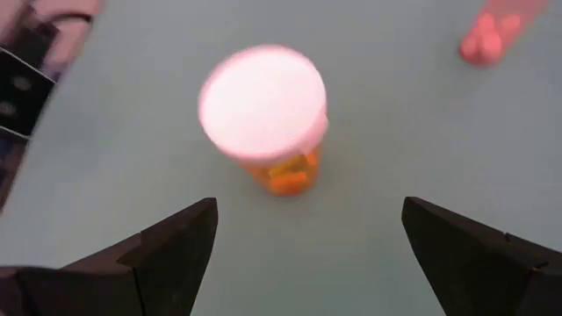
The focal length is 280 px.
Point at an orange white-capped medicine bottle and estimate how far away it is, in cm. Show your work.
Pixel: (262, 96)
Edge pixels: (235, 160), (314, 66)
Apparent size = √((314 - 235)² + (160 - 66)²) = 123 px
True size ≈ 4.4 cm
Depth = focal length × true size / apparent size = 280 × 4.4 / 123 = 10.0 cm
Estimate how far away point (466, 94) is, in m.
0.160
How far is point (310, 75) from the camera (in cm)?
10.2
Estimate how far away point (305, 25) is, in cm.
19.3
